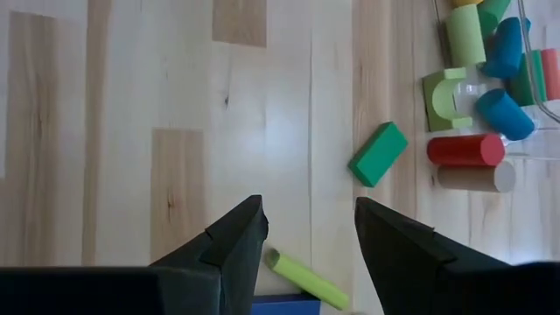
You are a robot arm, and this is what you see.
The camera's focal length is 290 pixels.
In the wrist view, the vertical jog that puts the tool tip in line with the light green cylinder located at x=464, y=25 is 8 centimeters up.
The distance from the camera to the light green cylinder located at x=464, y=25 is 29 centimeters.
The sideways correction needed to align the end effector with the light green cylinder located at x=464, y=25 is 18 centimeters right.
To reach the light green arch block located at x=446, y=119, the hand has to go right.
